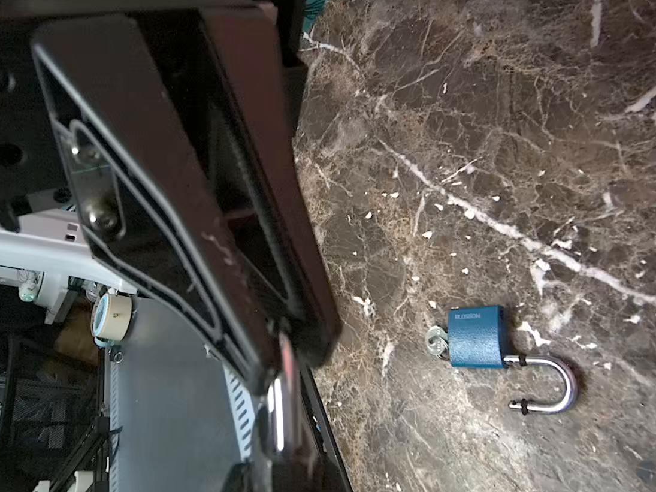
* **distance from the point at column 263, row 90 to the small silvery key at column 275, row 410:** 6.5cm
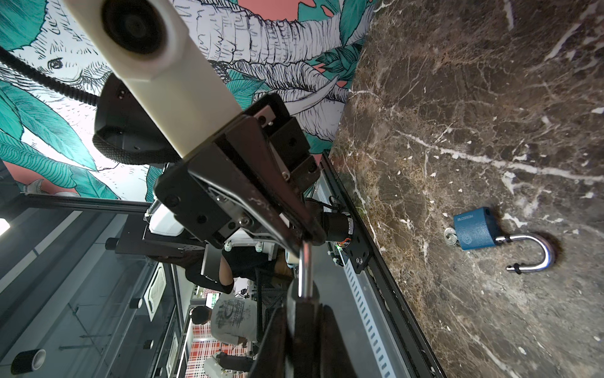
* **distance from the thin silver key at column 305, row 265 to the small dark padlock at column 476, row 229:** 23.0cm
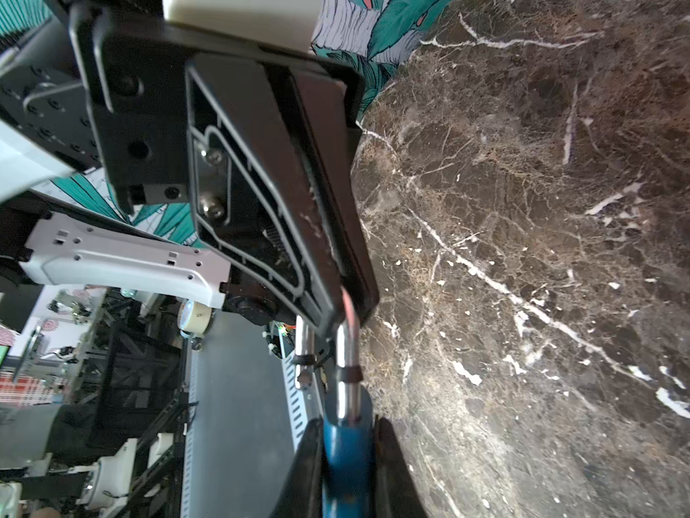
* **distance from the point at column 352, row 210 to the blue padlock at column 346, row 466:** 6.3cm
